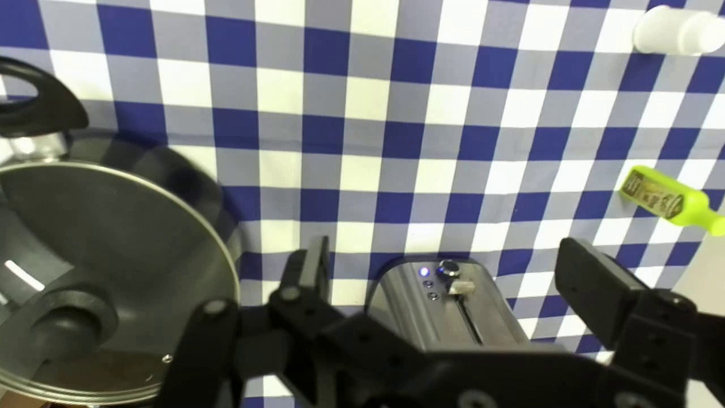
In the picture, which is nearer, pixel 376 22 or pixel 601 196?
pixel 376 22

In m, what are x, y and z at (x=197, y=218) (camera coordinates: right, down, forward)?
(-0.136, 0.011, 0.341)

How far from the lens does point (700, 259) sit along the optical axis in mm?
594

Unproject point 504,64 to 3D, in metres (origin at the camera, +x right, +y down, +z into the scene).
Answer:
(0.144, -0.144, 0.425)

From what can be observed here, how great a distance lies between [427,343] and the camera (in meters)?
0.402

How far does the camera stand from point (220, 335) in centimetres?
9.7

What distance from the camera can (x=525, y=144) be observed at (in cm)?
46.9

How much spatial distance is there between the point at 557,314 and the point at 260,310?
1.933ft

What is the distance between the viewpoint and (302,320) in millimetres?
105

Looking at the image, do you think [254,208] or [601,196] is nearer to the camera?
[254,208]

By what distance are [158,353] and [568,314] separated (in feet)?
1.791

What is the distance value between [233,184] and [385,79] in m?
0.191

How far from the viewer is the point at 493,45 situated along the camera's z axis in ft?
1.359

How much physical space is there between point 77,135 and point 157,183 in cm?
10.6

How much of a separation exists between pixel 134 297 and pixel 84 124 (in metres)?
0.243

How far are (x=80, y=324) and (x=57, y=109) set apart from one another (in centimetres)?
16.2

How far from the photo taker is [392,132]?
440mm

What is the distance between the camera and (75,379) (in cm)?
41.8

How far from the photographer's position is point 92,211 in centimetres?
41.7

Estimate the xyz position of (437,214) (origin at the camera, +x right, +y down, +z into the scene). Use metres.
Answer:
(0.088, 0.011, 0.493)

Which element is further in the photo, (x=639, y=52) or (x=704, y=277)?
(x=704, y=277)

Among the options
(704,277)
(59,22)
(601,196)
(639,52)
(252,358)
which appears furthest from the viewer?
(704,277)

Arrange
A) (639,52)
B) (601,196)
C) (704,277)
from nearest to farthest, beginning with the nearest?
1. (639,52)
2. (601,196)
3. (704,277)
